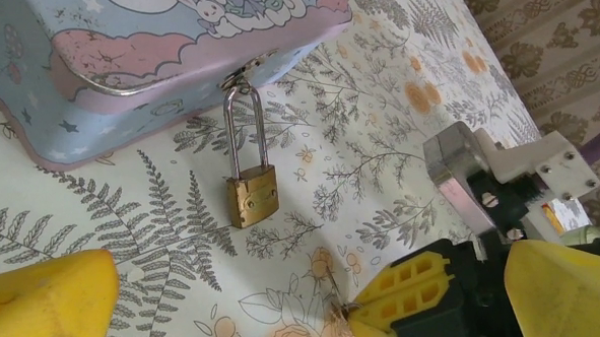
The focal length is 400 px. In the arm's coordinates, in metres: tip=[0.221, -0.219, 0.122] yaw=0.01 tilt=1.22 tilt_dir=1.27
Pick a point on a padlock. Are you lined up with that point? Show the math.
Padlock: pixel (253, 196)
Going straight down, the gripper lands at: (143, 329)
Offset right in the picture ≈ 0.036 m
Offset up in the picture ≈ 0.064 m
Picture right, in the arm's axes = (cos(yaw), sin(yaw)) = (cos(0.01), sin(0.01)) = (1.000, 0.010)
Picture up, in the arm's axes = (-sin(yaw), cos(yaw)) = (-0.010, 1.000)
Move = offset right × picture right + offset up × picture up = 0.036 × (1.000, 0.010) + 0.064 × (-0.010, 1.000) = (0.035, 0.064) m
New position = tip + move = (0.221, -0.219) + (0.035, 0.064) = (0.256, -0.155) m
Distance to move = √(0.035² + 0.064²) = 0.073 m
Lined up (within 0.02 m)? 0.073 ≥ 0.02, so no
